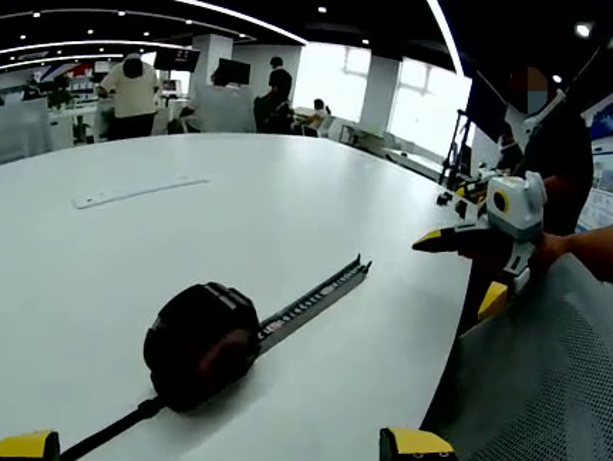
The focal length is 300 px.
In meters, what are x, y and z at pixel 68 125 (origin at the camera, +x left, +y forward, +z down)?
(2.794, 2.766, -1.500)

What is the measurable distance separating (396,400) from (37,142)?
1.476m

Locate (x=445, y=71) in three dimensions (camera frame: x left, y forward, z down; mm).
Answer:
(-2570, 4363, -2814)

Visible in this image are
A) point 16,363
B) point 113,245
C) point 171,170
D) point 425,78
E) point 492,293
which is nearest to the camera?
point 16,363

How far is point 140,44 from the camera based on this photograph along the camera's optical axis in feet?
16.574

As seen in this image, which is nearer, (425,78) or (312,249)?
(312,249)

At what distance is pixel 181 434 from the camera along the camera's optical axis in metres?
0.161

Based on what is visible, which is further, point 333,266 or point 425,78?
point 425,78

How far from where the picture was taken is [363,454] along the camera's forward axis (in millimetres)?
186

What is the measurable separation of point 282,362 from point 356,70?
6.002 metres

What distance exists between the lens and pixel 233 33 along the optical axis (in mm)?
5589

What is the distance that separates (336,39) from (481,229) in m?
6.131

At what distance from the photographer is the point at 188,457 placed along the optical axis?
148 mm

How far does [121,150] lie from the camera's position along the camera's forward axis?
756 millimetres

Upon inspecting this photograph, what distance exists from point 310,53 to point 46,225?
652.9 cm

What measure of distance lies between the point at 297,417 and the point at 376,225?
467mm

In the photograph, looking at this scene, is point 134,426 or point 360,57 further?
point 360,57

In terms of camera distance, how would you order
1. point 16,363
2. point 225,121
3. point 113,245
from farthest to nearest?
point 225,121
point 113,245
point 16,363

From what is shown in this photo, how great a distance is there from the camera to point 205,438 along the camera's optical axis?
164mm

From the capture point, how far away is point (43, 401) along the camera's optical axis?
0.437 feet

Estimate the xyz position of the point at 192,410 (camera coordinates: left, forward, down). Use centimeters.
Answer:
(7.9, 18.1, 13.1)

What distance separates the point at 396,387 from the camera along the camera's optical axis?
0.839 feet

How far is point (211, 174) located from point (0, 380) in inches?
23.55
